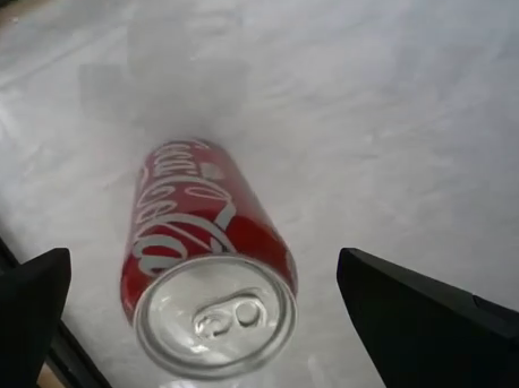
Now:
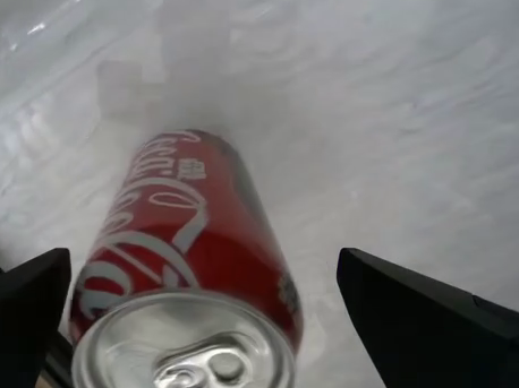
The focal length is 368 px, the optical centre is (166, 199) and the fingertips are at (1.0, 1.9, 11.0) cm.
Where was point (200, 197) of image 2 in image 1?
[225, 192]
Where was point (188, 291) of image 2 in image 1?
[229, 255]
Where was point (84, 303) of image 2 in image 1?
[143, 266]
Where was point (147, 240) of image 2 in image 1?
[195, 220]
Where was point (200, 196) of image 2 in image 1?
[225, 191]
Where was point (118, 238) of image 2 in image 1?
[169, 218]
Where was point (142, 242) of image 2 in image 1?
[191, 221]
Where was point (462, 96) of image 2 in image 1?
[411, 133]
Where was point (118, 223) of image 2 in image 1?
[163, 208]
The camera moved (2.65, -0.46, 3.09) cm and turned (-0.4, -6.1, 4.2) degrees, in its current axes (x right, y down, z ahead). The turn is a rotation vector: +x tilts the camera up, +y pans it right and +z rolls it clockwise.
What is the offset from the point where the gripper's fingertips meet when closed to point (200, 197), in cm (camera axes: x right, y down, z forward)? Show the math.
Same point in image 1: (225, 192)
Lens distortion: small
Corrected for the turn = (225, 192) rotated by (0.4, 6.1, -4.2) degrees = (265, 183)
Parallax in x = 265 - 200 = 65 px
Pixels from centre = 265 - 166 = 99 px
Depth = (focal length * move right - pixels from centre * move ahead) / parallax = (368 * 2.65 - 99 * 3.09) / 65 = (975.2 - 305.91) / 65 = 669.29 / 65 = 10.3 cm
Right of the camera = (x - centre x) * depth / focal length = (200 - 166) * 10.3 / 368 = 1.0 cm
Down from the camera = (y - centre y) * depth / focal length = (197 - 199) * 10.3 / 368 = -0.1 cm
Offset = (right, down, depth) - fingertips = (1.0, -0.1, 10.3) - (1.0, 1.9, 11.0) = (0.0, -2.0, -0.7) cm
Between the fingers? no
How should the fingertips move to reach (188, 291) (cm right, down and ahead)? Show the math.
Same point in image 1: (229, 255)
Lens distortion: small
Corrected for the turn = (229, 255) rotated by (0.4, 6.1, -4.2) degrees = (274, 247)
Parallax in x = 274 - 188 = 86 px
Pixels from centre = 274 - 166 = 108 px
Depth = (focal length * move right - pixels from centre * move ahead) / parallax = (368 * 2.65 - 108 * 3.09) / 86 = (975.2 - 333.72) / 86 = 641.48 / 86 = 7.5 cm
Right of the camera = (x - centre x) * depth / focal length = (188 - 166) * 7.5 / 368 = 0.4 cm
Down from the camera = (y - centre y) * depth / focal length = (291 - 199) * 7.5 / 368 = 1.9 cm
Offset = (right, down, depth) - fingertips = (0.4, 1.9, 7.5) - (1.0, 1.9, 11.0) = (-0.6, 0.0, -3.5) cm
Between the fingers? maybe
